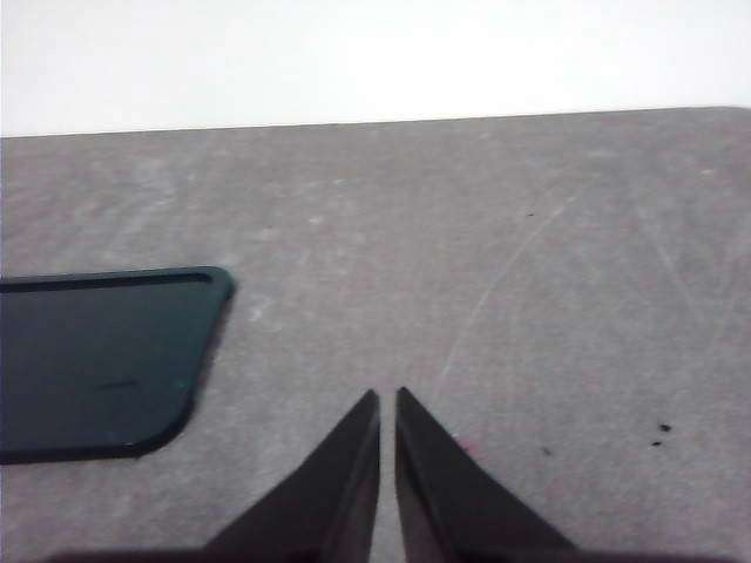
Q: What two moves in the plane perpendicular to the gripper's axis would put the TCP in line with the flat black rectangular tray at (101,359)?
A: 0.167m left and 0.084m down.
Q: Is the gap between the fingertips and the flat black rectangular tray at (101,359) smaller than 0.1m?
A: No.
